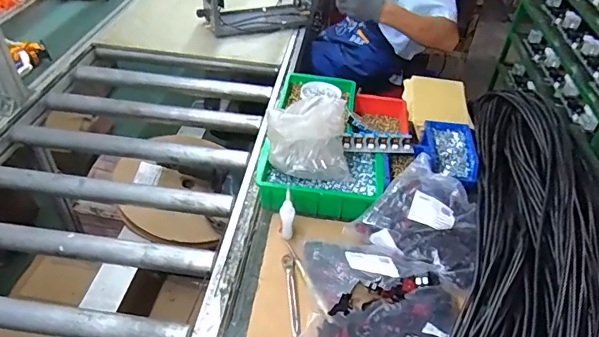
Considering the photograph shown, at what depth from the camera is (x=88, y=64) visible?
142.0cm

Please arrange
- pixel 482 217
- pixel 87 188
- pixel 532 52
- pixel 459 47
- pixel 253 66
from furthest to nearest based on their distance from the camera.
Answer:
1. pixel 459 47
2. pixel 532 52
3. pixel 253 66
4. pixel 87 188
5. pixel 482 217

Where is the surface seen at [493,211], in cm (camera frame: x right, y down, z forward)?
(37.8, 8.3, 87.1)

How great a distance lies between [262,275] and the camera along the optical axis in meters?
0.783

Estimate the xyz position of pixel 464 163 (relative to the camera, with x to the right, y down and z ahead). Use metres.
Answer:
(0.372, -0.011, 1.009)

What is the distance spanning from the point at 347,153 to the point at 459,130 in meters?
0.300

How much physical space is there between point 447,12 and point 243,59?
2.131ft

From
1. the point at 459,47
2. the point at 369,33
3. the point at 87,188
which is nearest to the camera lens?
the point at 87,188

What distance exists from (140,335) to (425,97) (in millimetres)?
857

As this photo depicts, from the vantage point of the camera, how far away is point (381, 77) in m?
1.692

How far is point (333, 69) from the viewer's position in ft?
5.625

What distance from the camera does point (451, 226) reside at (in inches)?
32.19

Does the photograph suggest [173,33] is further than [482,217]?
Yes

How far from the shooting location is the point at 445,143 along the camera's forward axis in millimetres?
1049

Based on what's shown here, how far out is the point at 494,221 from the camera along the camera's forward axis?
840mm

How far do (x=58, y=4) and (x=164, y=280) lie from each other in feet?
3.692

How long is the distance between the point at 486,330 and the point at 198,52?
3.822ft

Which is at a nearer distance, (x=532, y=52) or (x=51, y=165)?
(x=51, y=165)

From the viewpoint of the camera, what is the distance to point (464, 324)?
678mm

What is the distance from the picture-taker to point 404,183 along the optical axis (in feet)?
2.838

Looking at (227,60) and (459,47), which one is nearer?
(227,60)

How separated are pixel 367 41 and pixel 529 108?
0.748 metres

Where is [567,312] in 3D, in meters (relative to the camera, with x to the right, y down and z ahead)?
(0.408, 0.220, 0.682)
